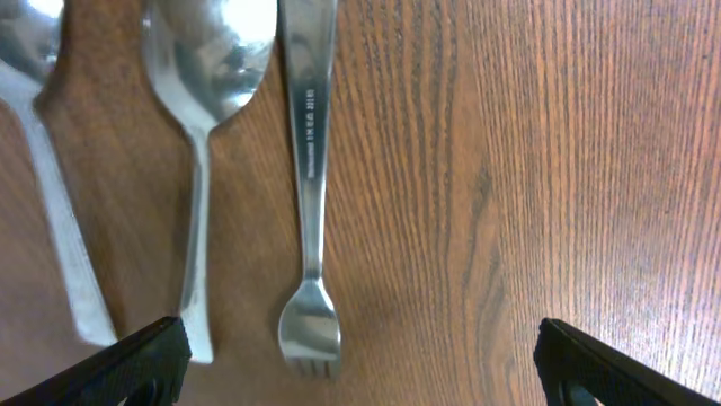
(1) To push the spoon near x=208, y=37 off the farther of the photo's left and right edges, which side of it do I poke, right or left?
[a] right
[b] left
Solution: b
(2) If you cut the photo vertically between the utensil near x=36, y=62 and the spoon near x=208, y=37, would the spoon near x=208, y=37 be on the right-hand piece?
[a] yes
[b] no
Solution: a
